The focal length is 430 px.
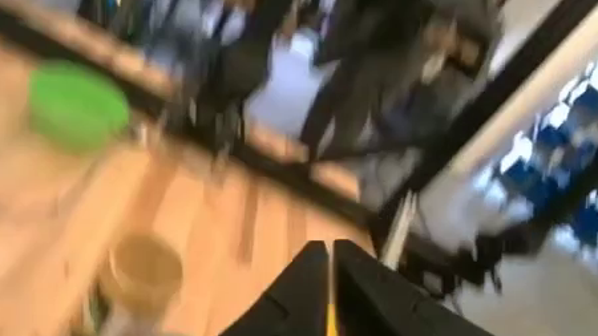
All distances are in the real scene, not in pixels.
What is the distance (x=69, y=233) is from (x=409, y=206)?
0.522 m

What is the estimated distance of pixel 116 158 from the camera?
558mm

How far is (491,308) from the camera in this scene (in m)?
2.634

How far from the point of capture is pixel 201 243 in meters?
0.525

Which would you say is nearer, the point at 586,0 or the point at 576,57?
the point at 586,0

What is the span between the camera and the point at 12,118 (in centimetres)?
50.9

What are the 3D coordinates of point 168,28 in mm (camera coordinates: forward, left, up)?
(2652, 800, 850)

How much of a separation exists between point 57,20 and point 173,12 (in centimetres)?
211.0

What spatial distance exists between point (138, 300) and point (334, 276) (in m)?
0.243

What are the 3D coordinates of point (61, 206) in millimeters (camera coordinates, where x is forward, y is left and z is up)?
(451, 252, -41)

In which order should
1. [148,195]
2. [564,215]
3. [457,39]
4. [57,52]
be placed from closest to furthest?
[457,39]
[148,195]
[57,52]
[564,215]

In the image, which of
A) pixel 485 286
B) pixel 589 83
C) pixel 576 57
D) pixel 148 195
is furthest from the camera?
pixel 589 83

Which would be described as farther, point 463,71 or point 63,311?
point 63,311

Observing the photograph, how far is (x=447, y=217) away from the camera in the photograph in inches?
125.93

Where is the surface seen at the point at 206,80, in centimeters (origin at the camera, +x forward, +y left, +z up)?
(65.2, 13.9, 13.1)

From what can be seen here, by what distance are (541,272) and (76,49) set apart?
3.965 meters

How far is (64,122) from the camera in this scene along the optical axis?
502mm

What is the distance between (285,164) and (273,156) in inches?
1.05

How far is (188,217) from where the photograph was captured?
1.798 feet

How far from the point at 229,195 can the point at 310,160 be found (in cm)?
16.0

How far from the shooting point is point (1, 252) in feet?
1.226

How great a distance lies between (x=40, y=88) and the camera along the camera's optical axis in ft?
1.677

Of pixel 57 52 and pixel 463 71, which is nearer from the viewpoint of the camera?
pixel 463 71
